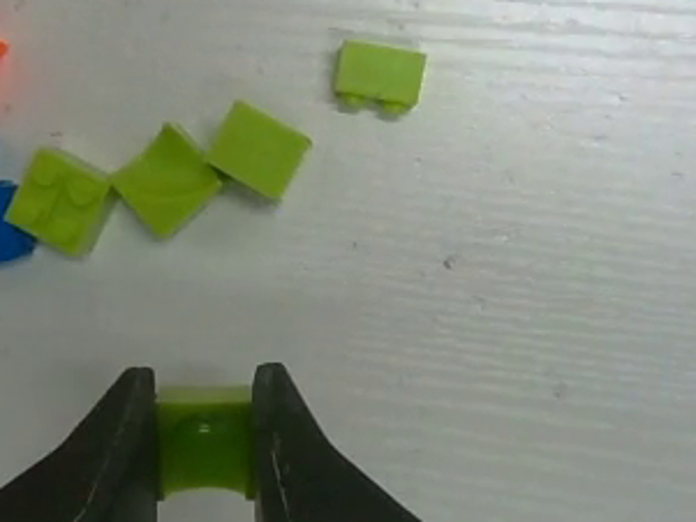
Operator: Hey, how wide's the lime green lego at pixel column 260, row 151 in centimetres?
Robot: Approximately 1.5 cm
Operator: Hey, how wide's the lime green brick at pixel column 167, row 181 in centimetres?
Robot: Approximately 1.8 cm
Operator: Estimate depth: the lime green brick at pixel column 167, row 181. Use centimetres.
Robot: Approximately 17.4 cm
